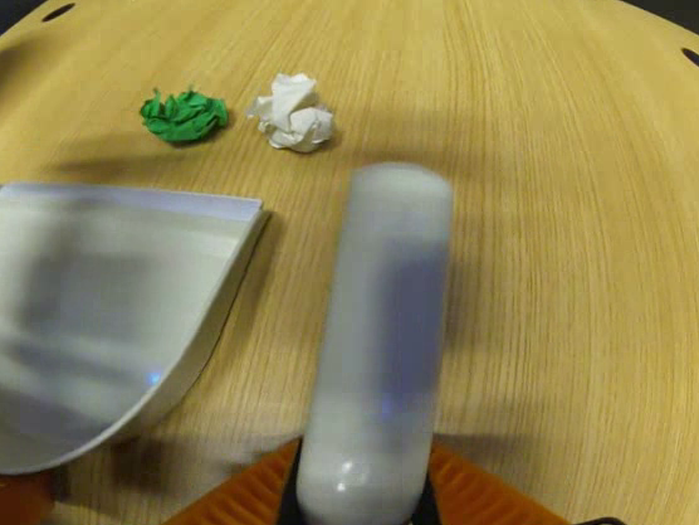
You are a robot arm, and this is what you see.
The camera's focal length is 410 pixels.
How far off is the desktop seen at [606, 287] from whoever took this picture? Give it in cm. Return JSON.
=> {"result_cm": 15.9}
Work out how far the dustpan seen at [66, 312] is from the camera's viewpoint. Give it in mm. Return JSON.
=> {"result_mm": 155}
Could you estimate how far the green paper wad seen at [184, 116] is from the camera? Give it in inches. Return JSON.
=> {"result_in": 6.9}
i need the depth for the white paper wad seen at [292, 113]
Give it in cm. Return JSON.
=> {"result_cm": 16.2}
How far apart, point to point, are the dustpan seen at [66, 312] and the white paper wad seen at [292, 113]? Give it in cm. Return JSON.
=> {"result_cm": 14.7}
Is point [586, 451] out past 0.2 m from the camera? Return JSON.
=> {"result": false}
